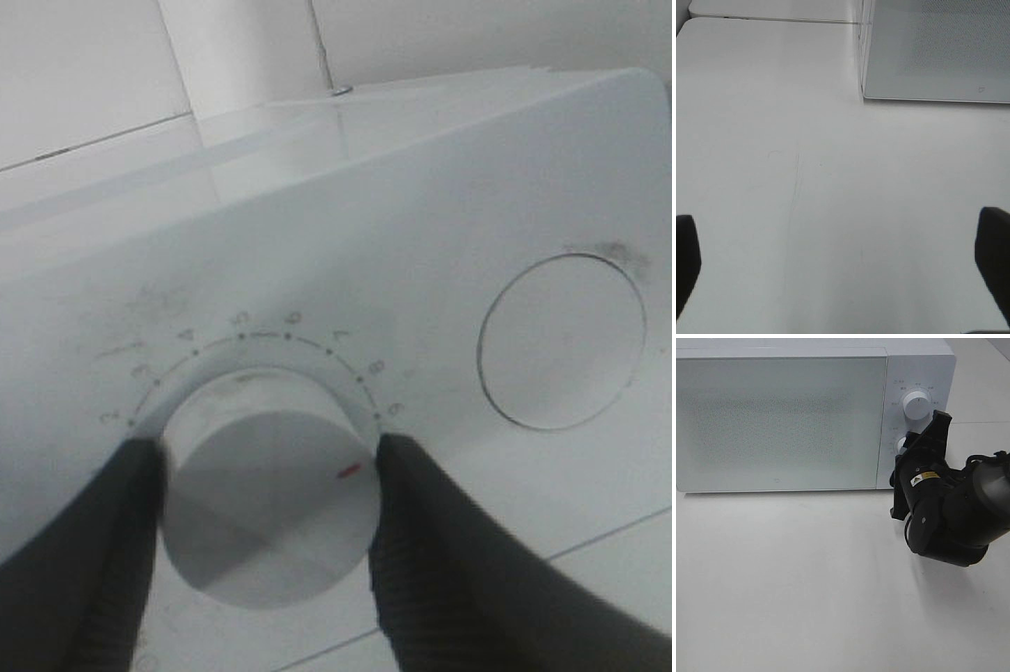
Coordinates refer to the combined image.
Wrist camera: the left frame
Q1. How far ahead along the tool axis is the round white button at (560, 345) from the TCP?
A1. approximately 21 mm

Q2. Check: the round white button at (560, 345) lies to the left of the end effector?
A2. no

